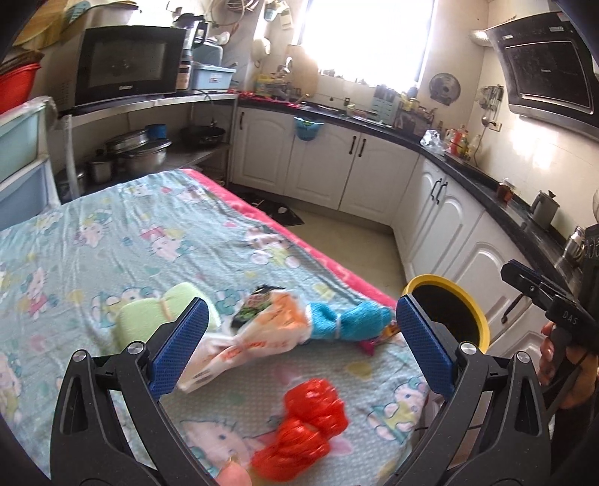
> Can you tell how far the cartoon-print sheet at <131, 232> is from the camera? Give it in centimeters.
36.1cm.
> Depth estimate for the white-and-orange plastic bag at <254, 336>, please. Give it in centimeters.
22.5cm.
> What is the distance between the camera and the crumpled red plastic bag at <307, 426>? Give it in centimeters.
15.6cm.
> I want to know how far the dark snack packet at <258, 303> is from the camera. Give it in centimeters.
29.4cm.
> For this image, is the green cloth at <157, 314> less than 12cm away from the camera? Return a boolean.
False
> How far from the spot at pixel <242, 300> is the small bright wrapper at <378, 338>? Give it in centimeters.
20.0cm.
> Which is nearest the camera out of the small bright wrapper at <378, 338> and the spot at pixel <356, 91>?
The small bright wrapper at <378, 338>.
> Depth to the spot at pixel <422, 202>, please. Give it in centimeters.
117.8cm.
